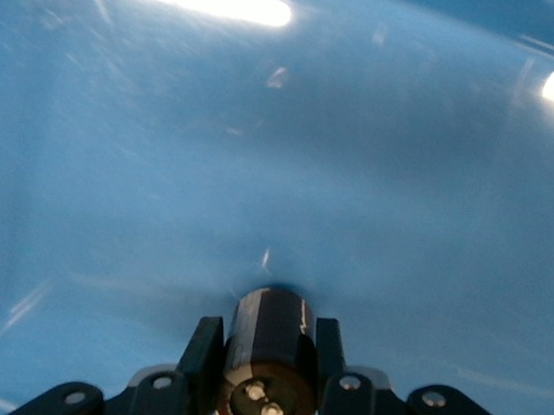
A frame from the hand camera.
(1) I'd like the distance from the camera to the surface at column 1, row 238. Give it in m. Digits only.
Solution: 0.182
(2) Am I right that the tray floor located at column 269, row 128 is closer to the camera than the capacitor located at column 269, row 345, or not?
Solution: no
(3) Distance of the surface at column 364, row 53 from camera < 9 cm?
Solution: no
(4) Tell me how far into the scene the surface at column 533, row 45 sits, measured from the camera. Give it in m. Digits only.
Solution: 0.147
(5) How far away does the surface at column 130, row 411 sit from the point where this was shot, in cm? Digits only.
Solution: 10.8
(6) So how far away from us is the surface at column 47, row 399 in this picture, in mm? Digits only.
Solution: 113
